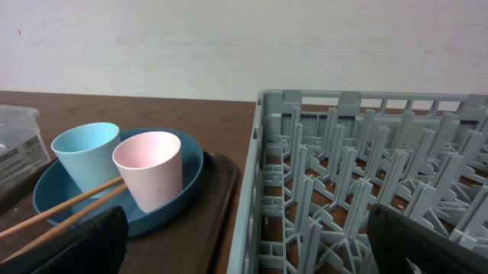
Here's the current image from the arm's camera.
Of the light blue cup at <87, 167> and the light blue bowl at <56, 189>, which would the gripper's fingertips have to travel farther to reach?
The light blue bowl
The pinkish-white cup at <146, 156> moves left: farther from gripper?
Yes
